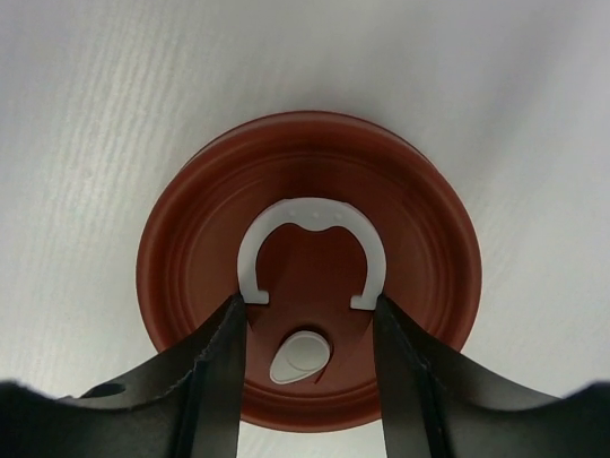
estimated depth of the red-brown round lid at (310, 190): 0.142 meters.
estimated depth of pixel (577, 212): 0.163 meters.
estimated depth of pixel (421, 241): 0.148 meters.
estimated depth of pixel (288, 360): 0.154 meters.
estimated depth of pixel (367, 123): 0.139 meters.
estimated depth of pixel (189, 400): 0.075 meters.
pixel (336, 69) depth: 0.142 meters.
spatial distance pixel (367, 123) to the red-brown round lid at (310, 190): 0.027 meters.
